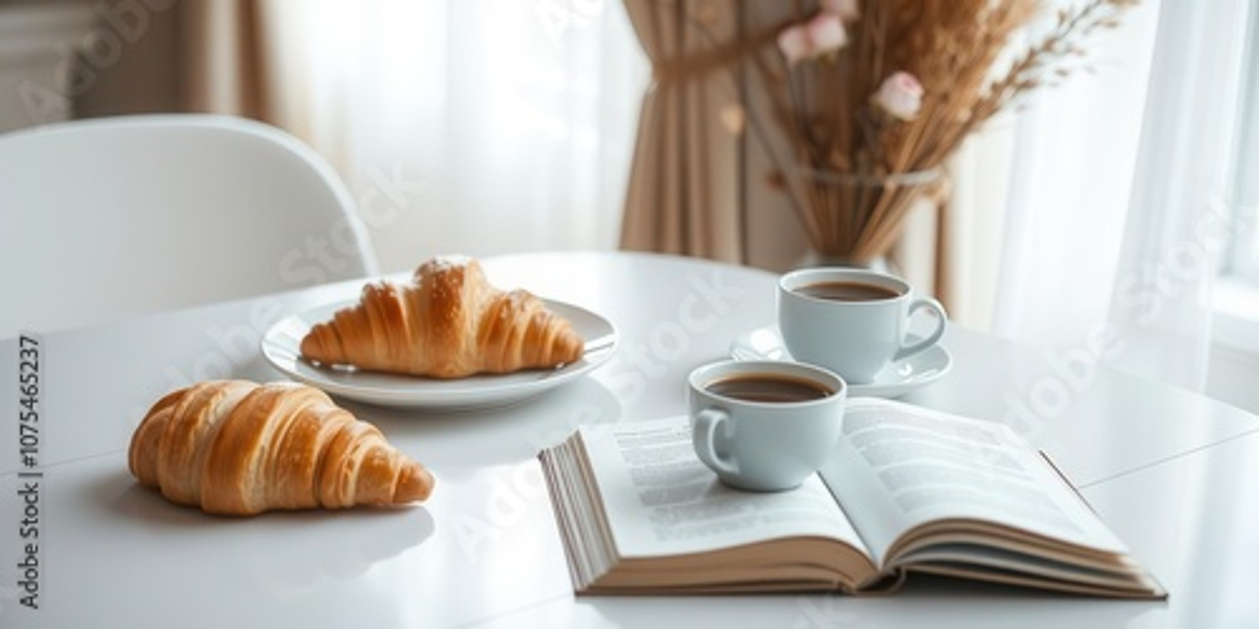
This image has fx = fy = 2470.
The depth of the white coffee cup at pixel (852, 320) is 146 centimetres.
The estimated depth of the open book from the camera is 126 centimetres.
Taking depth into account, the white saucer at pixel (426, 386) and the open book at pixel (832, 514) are 30 centimetres apart.
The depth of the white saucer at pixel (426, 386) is 145 centimetres.
